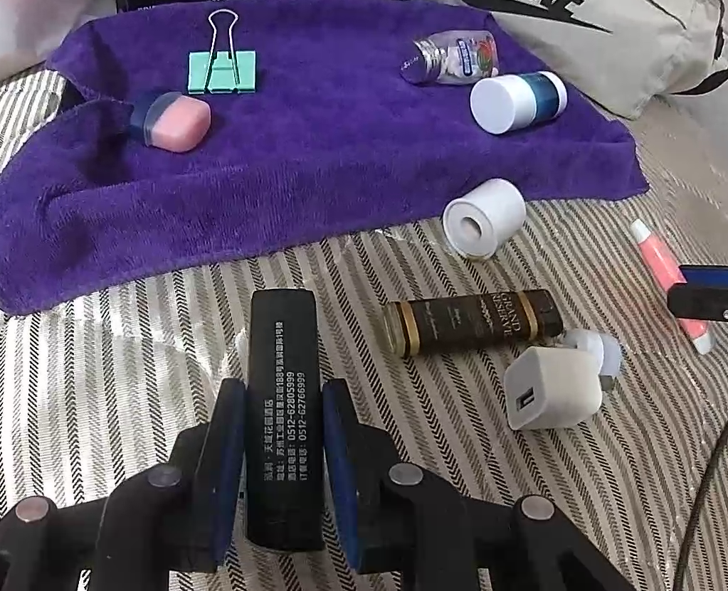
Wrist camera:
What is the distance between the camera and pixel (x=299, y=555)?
Roughly 0.119 metres.
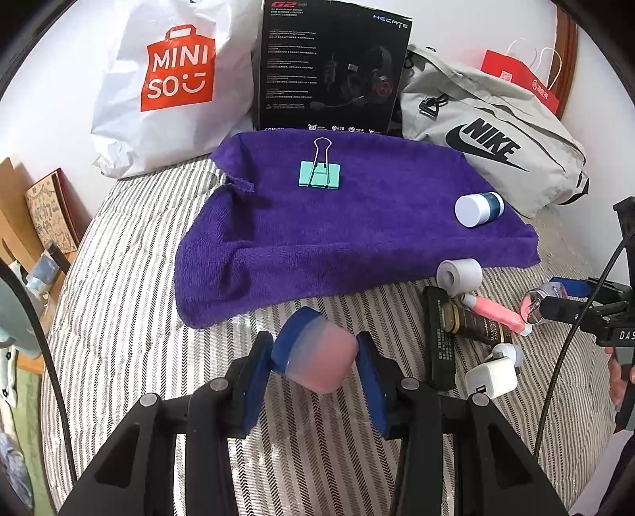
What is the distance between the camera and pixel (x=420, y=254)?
Roughly 0.163 metres.
